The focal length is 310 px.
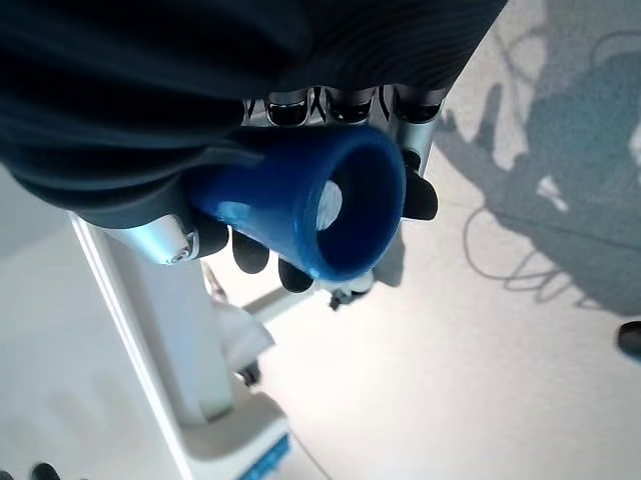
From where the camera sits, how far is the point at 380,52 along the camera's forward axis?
6.8 cm

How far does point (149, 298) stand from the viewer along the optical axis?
0.735 ft

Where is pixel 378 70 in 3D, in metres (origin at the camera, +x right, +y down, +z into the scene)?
(0.017, -0.042, 0.073)

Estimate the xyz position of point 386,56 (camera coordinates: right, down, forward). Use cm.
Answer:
(1.8, -4.3, 6.9)

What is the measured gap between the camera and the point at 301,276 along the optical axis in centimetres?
11.9

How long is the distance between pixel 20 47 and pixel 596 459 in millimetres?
782

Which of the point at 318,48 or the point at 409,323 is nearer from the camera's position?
the point at 318,48

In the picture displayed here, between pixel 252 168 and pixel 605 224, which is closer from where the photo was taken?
pixel 252 168

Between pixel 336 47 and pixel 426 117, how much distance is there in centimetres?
6.5

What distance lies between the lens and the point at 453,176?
0.496 metres

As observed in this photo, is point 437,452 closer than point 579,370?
No

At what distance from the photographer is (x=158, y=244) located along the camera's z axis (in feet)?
0.281

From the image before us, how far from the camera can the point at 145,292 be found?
0.220 meters

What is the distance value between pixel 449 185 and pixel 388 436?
0.671 meters

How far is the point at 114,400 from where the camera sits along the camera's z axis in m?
0.237

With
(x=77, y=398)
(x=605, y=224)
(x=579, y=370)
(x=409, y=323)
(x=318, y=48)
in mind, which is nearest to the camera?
(x=318, y=48)

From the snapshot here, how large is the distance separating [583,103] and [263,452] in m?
0.553

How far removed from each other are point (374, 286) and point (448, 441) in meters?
0.391

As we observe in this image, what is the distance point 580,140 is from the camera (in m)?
0.392

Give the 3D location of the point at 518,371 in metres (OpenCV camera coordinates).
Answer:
(0.369, 0.202, 0.548)

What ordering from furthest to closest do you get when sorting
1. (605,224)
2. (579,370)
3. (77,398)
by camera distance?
(579,370), (605,224), (77,398)

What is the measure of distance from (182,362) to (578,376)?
57.9 centimetres

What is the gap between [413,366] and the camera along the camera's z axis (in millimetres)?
690
